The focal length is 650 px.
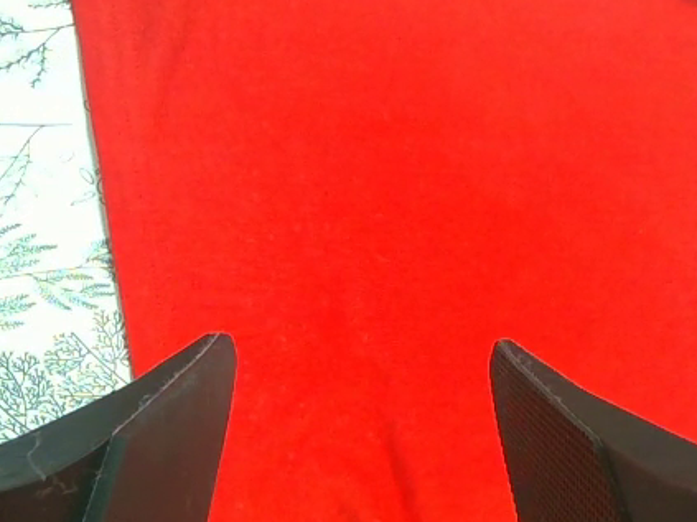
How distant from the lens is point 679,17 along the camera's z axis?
0.407m

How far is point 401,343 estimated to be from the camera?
30.6 cm

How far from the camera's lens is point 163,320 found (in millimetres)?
253

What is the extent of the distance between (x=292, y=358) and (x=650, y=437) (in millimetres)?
203

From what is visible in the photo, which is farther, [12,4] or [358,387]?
[358,387]

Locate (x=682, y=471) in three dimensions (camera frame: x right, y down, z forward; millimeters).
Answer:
(39, 25, 73)

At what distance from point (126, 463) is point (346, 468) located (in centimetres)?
21.7

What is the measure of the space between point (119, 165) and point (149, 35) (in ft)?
0.170

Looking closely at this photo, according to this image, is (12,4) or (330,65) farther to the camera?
(330,65)

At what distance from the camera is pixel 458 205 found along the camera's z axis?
32.2 cm

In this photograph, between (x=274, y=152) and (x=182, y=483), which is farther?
(x=274, y=152)

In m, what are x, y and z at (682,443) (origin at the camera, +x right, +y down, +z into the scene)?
(0.046, 0.025, 0.086)

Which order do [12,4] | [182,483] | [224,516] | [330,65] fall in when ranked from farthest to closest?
[330,65]
[224,516]
[12,4]
[182,483]

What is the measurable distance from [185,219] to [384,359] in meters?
0.112

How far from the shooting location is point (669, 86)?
40.3 cm

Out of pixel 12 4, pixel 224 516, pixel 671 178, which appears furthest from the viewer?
pixel 671 178

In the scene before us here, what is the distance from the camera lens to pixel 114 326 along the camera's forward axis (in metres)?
0.244

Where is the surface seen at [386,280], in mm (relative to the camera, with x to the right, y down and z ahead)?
(18, 9, 302)

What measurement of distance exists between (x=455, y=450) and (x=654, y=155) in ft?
0.732

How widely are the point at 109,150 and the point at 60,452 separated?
0.181m

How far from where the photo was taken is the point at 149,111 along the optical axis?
250 mm

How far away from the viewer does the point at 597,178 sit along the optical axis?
0.370m

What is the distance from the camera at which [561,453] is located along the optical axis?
0.097 metres
